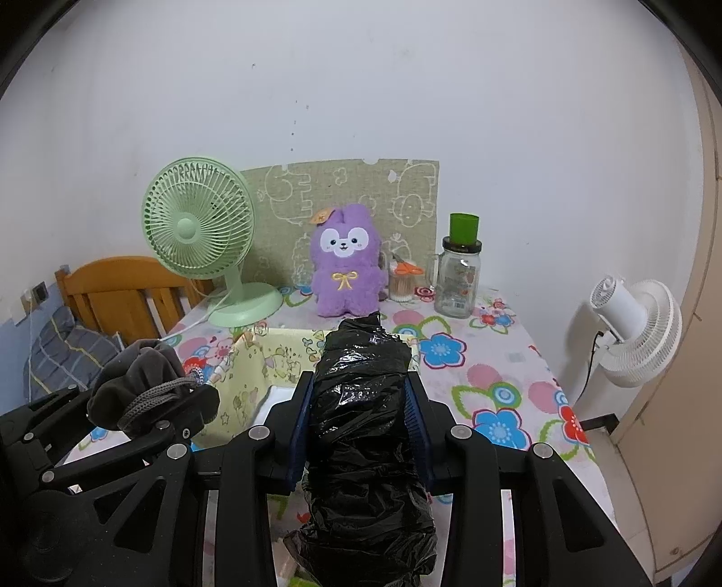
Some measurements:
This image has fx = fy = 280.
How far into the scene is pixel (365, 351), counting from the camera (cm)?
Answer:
10.4
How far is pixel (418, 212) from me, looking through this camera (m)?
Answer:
0.543
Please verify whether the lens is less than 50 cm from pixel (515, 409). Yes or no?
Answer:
Yes
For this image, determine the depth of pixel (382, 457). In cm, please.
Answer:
8.9
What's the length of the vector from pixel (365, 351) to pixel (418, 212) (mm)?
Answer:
504
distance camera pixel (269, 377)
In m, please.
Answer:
0.335
